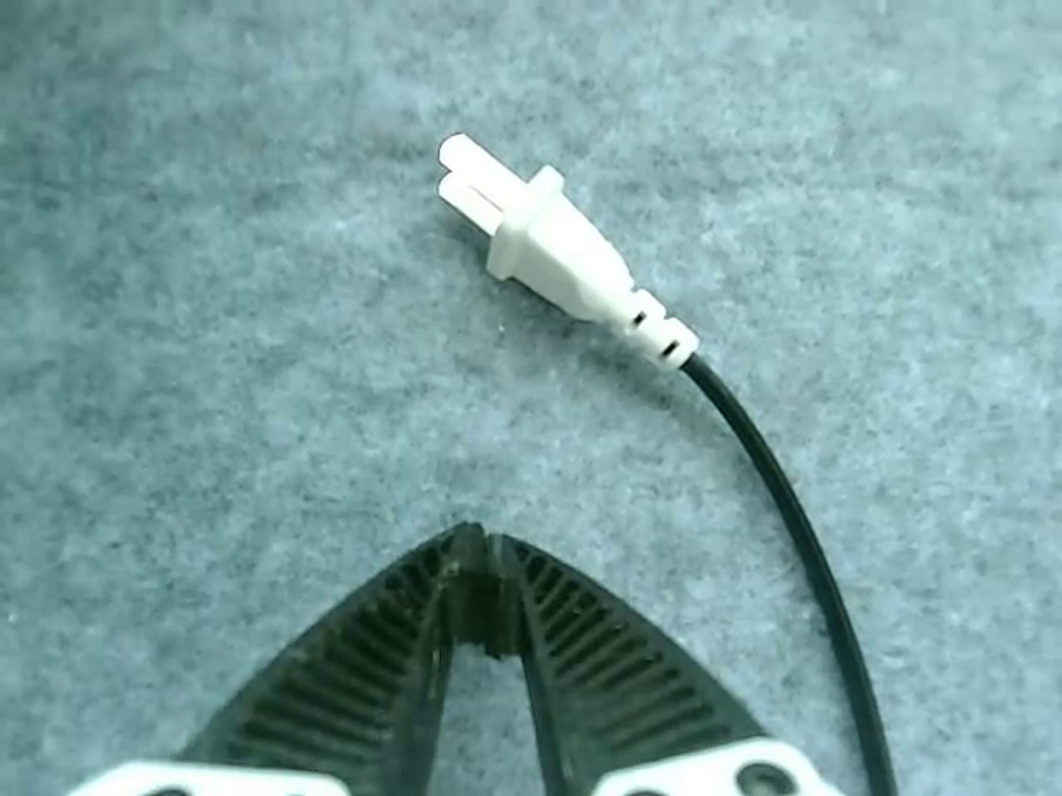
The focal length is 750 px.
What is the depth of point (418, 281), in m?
0.137
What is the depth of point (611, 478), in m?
0.134
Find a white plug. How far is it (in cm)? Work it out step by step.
Pixel: (548, 247)
Edges: (452, 137), (618, 334)
Size in the image = √((618 - 452)² + (334 - 137)²) = 258 px
Physical size ≈ 4.3 cm
Depth = focal length · physical size / size in the image = 750 · 4.3 / 258 = 12.5 cm
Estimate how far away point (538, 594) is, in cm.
10.3
